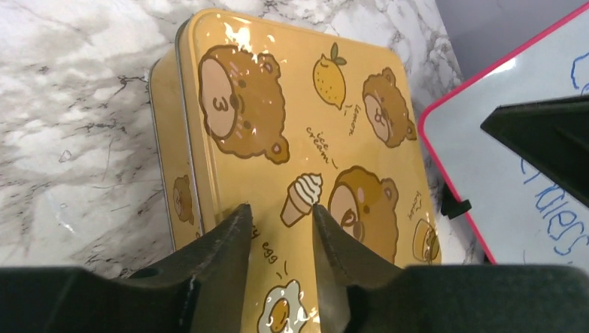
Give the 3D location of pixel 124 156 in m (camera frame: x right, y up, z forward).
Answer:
(-0.093, 0.005, 0.178)

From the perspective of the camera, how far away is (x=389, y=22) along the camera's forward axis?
413 millimetres

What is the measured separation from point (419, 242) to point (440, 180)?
214mm

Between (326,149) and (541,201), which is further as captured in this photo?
(541,201)

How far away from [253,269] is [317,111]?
10.0 centimetres

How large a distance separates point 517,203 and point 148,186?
0.43m

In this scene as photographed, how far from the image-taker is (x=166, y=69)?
17.0cm

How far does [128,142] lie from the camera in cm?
18.1

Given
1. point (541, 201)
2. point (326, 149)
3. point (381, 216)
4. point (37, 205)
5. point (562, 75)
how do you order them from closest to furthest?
point (37, 205) → point (326, 149) → point (381, 216) → point (562, 75) → point (541, 201)

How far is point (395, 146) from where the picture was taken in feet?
0.80

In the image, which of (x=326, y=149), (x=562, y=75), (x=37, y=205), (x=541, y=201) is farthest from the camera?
(x=541, y=201)

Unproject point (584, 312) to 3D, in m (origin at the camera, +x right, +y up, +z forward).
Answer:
(0.028, -0.014, 0.031)

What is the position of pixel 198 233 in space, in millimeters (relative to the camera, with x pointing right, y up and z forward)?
(-47, -33, 161)

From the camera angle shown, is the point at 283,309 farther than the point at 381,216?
No

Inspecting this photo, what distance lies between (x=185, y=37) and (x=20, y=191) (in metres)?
0.10

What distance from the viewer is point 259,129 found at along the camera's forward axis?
0.552ft

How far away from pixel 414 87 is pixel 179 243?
1.193 feet

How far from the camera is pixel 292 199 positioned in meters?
0.17

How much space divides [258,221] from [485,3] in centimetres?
57.4

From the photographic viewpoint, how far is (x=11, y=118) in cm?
14.9

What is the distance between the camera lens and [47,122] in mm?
157

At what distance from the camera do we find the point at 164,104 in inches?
7.03

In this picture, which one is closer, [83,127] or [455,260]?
[83,127]
